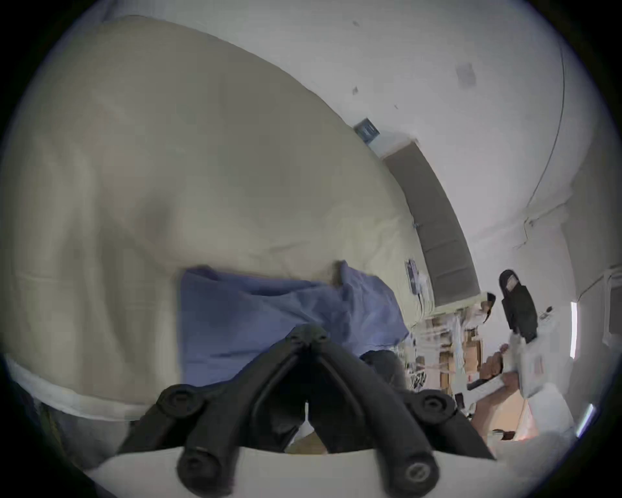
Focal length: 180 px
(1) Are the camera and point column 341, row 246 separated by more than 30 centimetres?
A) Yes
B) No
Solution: A) Yes
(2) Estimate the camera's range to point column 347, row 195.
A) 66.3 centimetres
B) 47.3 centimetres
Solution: B) 47.3 centimetres
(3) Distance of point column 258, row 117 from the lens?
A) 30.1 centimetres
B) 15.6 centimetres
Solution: A) 30.1 centimetres
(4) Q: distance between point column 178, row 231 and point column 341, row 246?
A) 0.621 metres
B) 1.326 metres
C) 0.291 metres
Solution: C) 0.291 metres
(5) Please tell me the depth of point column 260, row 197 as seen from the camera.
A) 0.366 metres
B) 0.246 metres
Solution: B) 0.246 metres
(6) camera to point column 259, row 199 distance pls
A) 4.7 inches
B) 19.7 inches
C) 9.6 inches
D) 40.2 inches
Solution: C) 9.6 inches
